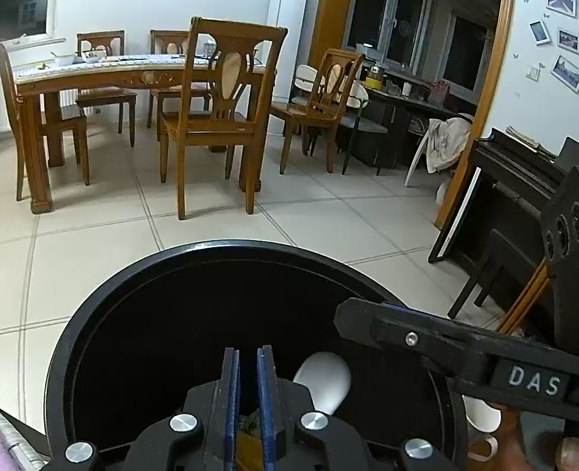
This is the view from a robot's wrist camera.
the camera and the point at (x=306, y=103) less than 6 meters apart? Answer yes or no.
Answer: yes
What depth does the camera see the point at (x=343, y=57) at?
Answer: approx. 2.50 meters
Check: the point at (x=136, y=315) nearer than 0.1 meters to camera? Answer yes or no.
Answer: no
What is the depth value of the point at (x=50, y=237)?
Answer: approx. 1.36 meters
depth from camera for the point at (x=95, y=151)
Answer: approx. 2.32 meters
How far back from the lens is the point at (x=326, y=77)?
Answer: approx. 2.69 meters
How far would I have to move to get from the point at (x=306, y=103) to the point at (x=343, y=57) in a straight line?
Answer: approx. 0.57 meters
